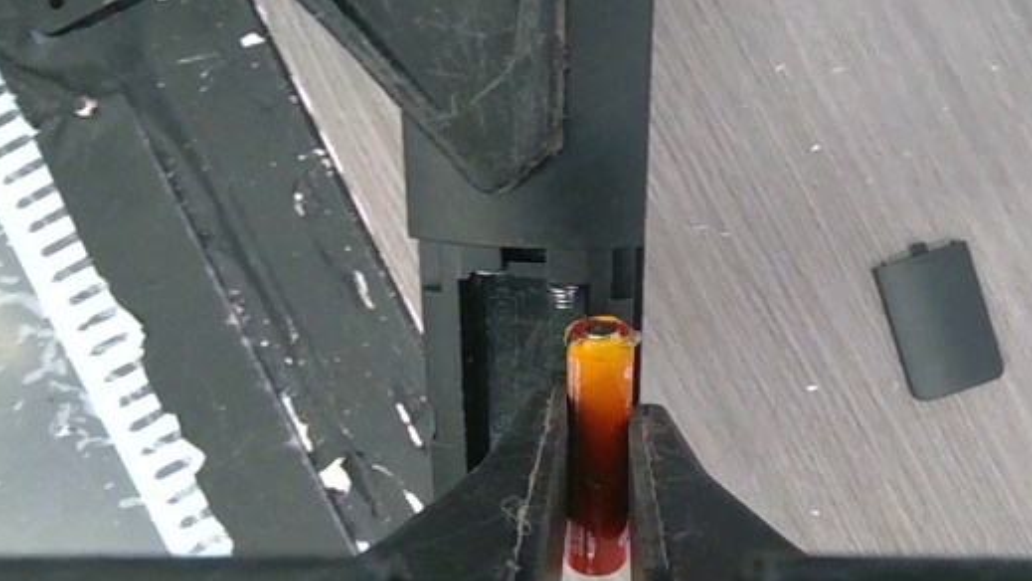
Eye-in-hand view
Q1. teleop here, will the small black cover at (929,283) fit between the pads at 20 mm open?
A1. no

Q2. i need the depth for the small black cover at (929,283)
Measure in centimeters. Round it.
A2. around 34 cm

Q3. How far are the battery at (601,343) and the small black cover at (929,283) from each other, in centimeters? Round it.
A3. around 24 cm

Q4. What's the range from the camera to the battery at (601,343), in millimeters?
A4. around 129 mm

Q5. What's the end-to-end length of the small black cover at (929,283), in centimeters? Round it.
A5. around 6 cm

